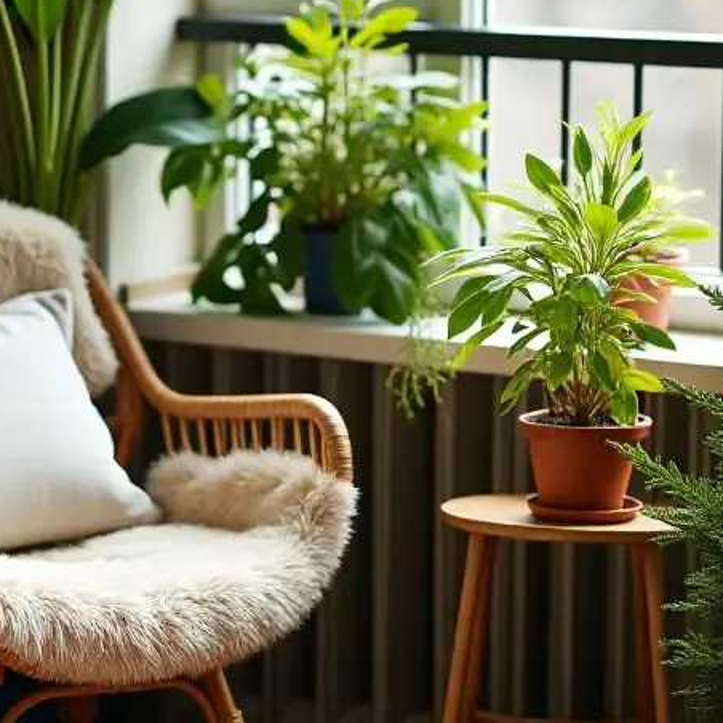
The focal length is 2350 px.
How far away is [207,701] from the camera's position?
3.34m

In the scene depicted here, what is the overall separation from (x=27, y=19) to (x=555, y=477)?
1101 mm

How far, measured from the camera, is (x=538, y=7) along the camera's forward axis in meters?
3.86

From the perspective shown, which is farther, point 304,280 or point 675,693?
point 304,280

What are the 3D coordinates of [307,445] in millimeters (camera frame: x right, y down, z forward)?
(-88, 138, 3874)

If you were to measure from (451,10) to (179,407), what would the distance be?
2.66ft

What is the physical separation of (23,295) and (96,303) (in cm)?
16

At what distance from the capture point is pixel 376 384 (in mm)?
3840

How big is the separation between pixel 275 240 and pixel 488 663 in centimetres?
76

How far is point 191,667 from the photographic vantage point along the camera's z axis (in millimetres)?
3194

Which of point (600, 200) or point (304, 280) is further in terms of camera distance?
point (304, 280)

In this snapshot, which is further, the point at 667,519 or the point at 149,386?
the point at 149,386

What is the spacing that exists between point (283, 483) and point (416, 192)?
54 centimetres

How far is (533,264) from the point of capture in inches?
135

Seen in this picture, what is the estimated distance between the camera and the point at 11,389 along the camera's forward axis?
11.3ft

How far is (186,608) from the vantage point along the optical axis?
10.4ft

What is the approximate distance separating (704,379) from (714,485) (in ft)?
1.24

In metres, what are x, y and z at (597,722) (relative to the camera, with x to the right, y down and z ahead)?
(0.36, 0.56, 3.68)

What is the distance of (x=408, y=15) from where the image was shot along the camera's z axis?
370 cm

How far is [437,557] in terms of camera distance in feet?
12.4

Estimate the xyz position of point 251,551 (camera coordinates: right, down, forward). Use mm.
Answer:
(-157, 272, 3378)
